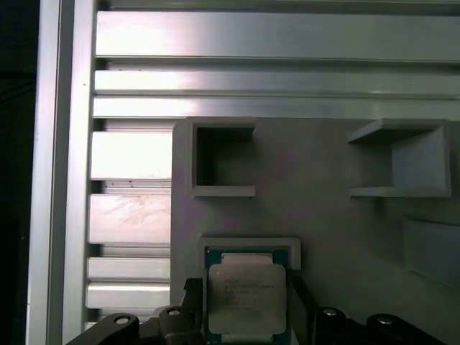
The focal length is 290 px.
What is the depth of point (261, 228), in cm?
17.2
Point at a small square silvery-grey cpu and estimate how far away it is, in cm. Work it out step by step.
Location: (246, 292)
Opposite edges: (208, 294), (286, 296)
Apparent span = sqrt((286 - 208)^2 + (296 - 294)^2) = 78 px
Physical span ≈ 4.2 cm
Depth = focal length * physical span / apparent span = 290 * 4.2 / 78 = 15.6 cm
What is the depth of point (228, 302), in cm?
15.1
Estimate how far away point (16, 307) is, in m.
0.985
